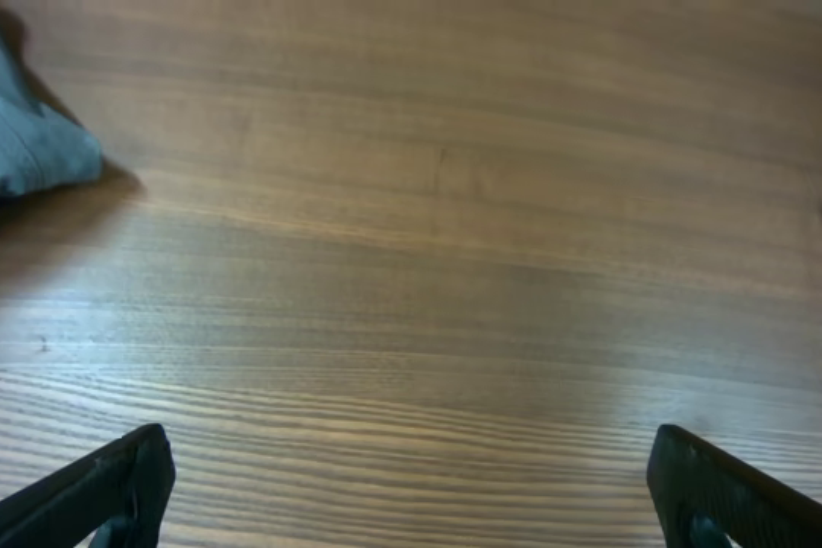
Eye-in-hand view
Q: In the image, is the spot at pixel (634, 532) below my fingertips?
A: yes
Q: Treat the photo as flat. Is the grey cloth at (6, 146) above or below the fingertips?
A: above
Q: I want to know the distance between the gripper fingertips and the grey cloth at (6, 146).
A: 0.336 m
